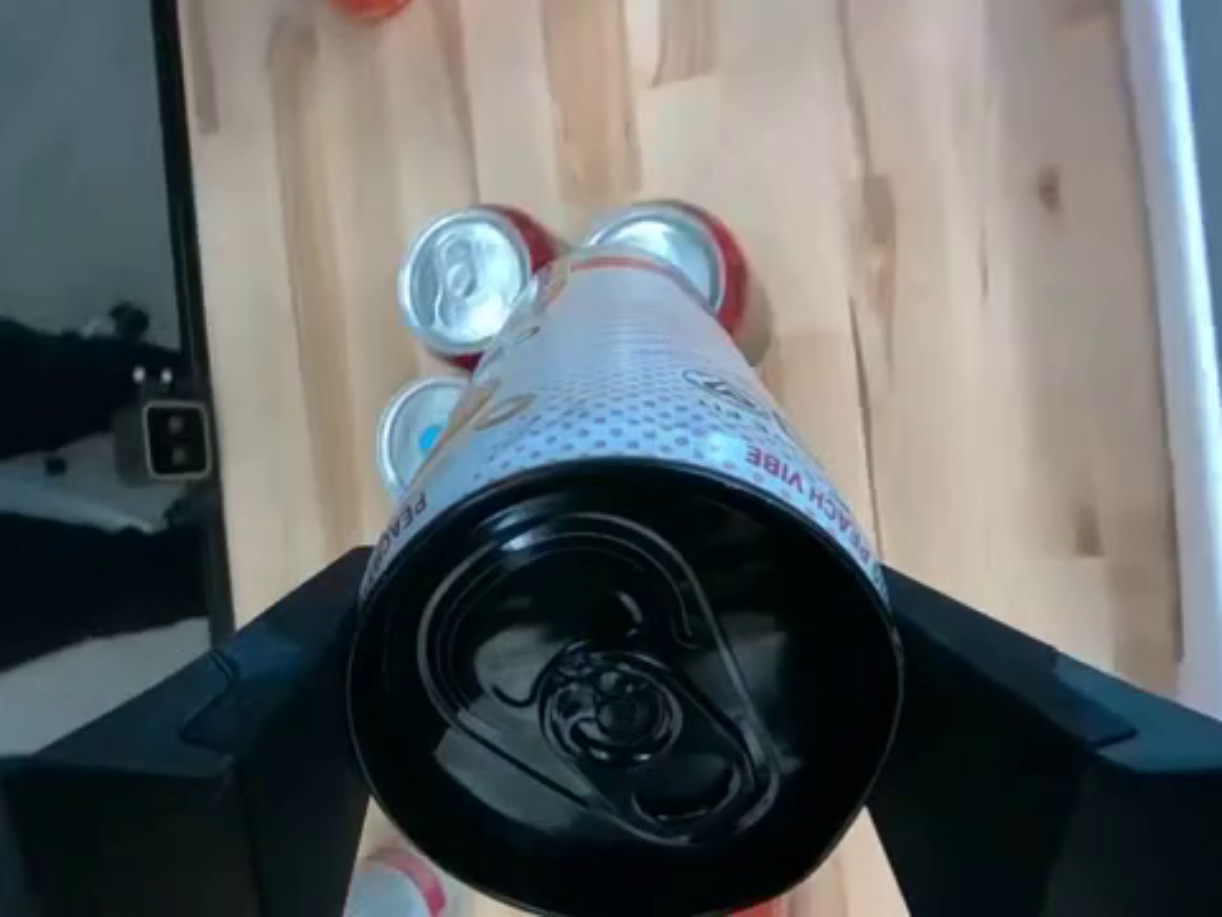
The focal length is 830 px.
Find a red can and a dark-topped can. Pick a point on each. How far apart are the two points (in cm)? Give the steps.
Red can: at (479, 250), depth ≈ 30.5 cm
Dark-topped can: at (627, 650), depth ≈ 8.1 cm
Difference in the image plane ≈ 9.9 cm
Depth difference = 30.5 − 8.1 = 22.4 cm
Distance = √(difference in the image plane² + depth difference²) = √(9.9² + 22.4²) = 24.5 cm
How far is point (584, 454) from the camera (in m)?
0.08
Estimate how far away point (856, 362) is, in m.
0.37
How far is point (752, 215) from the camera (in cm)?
38.9
